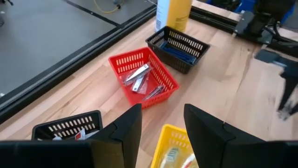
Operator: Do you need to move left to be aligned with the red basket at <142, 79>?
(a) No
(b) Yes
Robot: (b)
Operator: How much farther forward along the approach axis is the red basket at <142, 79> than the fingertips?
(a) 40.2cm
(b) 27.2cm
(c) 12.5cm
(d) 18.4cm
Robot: (b)
